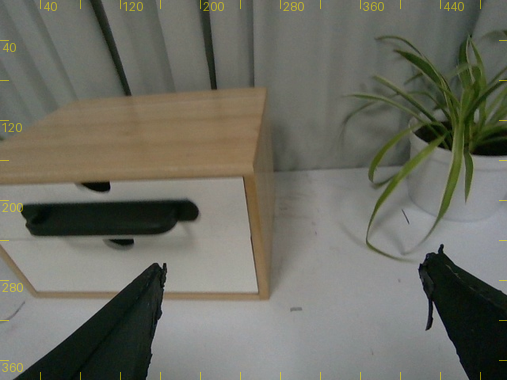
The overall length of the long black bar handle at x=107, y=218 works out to 7.4 inches.
